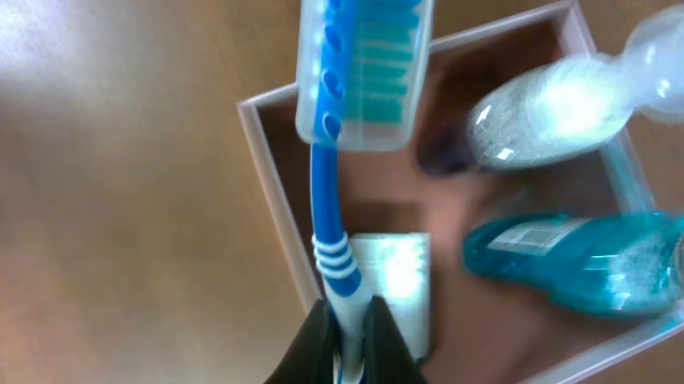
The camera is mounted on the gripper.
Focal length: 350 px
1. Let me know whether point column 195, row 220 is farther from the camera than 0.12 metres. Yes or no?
yes
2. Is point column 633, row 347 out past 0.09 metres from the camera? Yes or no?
yes
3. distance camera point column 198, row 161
approximately 0.262 metres
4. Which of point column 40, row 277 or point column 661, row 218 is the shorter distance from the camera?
point column 661, row 218
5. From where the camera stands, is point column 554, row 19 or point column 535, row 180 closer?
point column 554, row 19
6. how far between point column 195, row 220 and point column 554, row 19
approximately 0.272 metres
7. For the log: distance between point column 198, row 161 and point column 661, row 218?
approximately 0.275 metres
